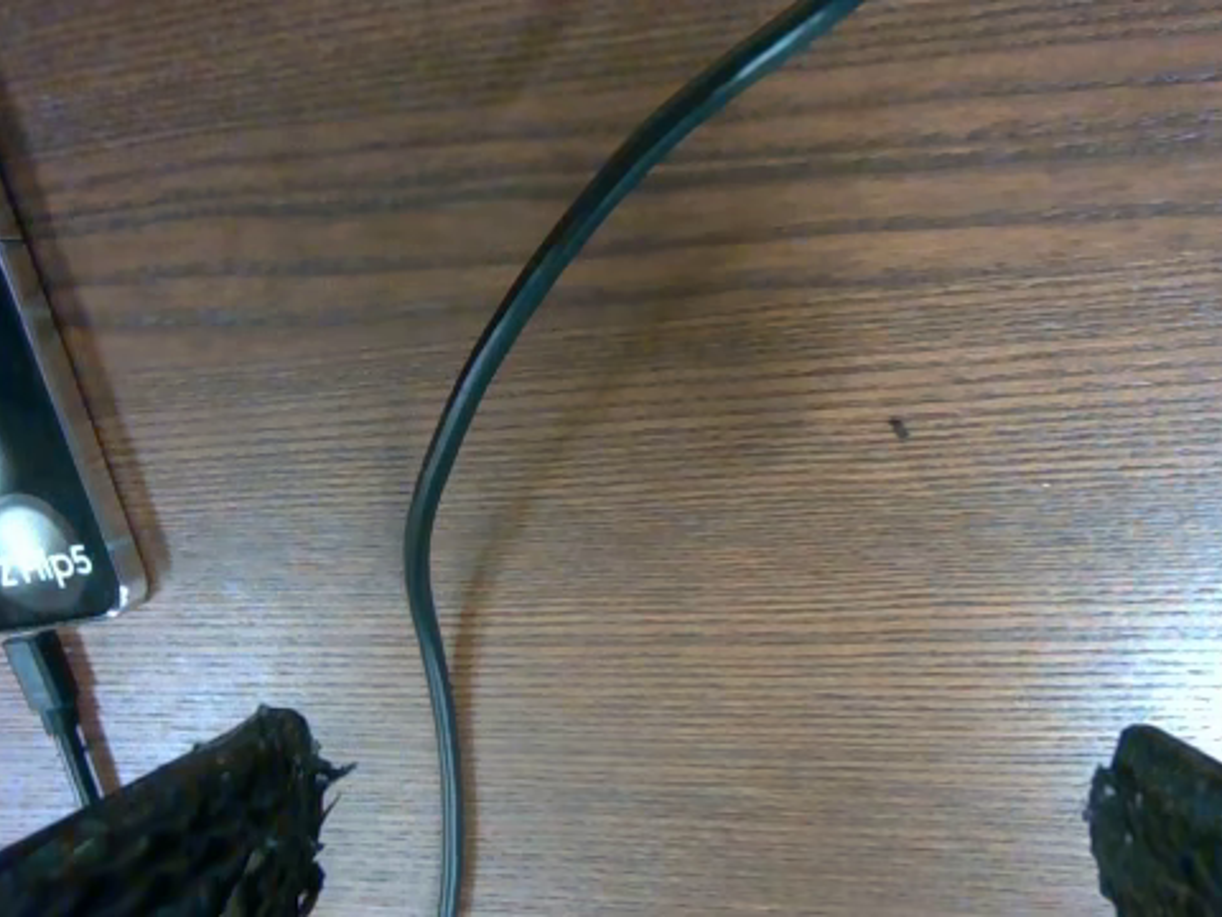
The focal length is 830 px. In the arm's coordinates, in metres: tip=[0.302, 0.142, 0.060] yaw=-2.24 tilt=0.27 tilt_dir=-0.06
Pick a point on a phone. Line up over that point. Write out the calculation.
Phone: pixel (26, 561)
Where the gripper would land: (776, 560)
Gap right in the image: about -0.175 m
Gap up in the image: about -0.011 m
Image right, in the arm's axes = (cos(yaw), sin(yaw)) = (cos(-2.24), sin(-2.24)) = (-0.620, -0.784)
Image up, in the arm's axes = (-sin(yaw), cos(yaw)) = (0.784, -0.620)
Move = gap right * image right + gap up * image up = -0.175 * (-0.620, -0.784) + (-0.011) * (0.784, -0.620) = (0.100, 0.144) m
Target = tip + move = (0.302, 0.142) + (0.100, 0.144) = (0.402, 0.286) m
Length of the move = sqrt(0.100^2 + 0.144^2) = 0.175 m
Already lined up (within 0.02 m)? 0.175 >= 0.02, so no
